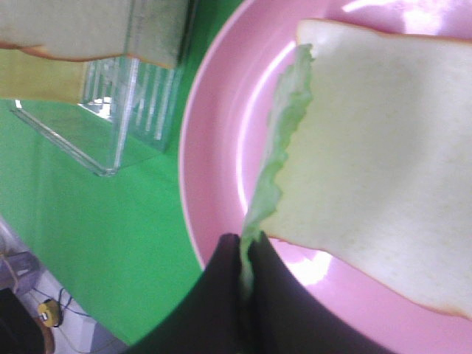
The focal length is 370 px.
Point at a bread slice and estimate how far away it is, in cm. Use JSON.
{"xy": [372, 188], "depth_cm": 14.9}
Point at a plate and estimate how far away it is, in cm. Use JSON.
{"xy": [228, 105], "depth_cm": 20.8}
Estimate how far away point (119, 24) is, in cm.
18.6
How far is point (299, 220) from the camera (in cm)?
17.4
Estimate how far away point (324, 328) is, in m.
0.067
